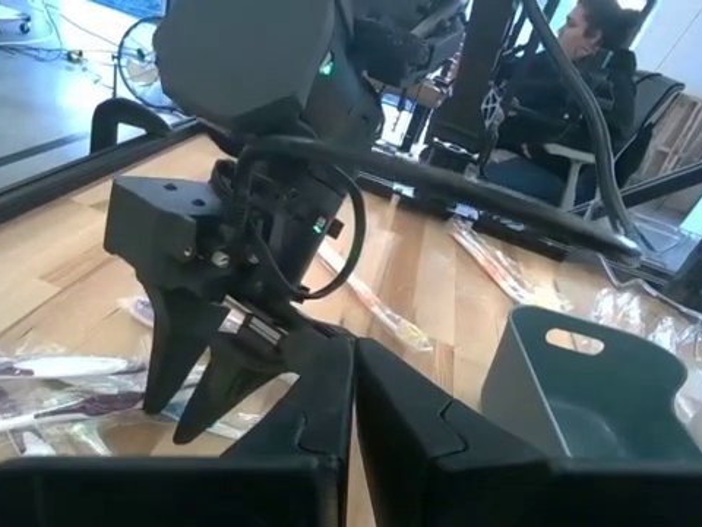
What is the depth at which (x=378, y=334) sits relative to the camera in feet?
1.363

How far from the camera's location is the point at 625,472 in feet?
0.118

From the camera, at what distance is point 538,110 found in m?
1.912

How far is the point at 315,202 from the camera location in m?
0.225

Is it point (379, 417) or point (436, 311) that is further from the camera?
point (436, 311)

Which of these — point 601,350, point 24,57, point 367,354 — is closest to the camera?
point 367,354

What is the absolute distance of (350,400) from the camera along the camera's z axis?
0.076 metres

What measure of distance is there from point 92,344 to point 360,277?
0.857 ft

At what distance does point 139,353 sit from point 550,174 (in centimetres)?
193.3

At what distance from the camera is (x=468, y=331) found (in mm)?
462

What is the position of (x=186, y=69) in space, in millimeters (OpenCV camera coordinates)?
(-57, -67, 159)

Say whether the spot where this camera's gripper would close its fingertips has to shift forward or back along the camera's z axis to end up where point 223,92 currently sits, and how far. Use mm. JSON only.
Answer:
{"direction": "forward", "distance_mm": 47}

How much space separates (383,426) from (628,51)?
7.252 feet

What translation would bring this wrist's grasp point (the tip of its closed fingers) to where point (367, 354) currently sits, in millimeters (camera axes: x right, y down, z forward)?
(1, -2, -16)

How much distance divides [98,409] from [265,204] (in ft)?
0.544

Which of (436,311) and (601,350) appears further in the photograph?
(436,311)

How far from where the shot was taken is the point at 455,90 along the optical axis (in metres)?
0.567

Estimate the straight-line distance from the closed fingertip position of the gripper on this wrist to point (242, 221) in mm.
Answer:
101

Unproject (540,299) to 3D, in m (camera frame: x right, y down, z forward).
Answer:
(0.217, 0.042, 0.563)

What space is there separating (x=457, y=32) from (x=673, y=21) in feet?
15.168

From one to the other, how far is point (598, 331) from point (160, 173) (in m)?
0.476

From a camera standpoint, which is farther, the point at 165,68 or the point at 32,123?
the point at 32,123

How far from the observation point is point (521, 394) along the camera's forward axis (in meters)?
0.303

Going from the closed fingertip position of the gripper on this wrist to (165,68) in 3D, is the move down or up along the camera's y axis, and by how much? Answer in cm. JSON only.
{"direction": "up", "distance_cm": 8.8}

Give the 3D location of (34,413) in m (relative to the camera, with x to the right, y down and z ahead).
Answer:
(-0.176, 0.083, 0.248)

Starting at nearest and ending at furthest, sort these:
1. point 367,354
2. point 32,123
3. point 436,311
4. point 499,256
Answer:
point 367,354
point 436,311
point 499,256
point 32,123

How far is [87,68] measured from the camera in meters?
3.490
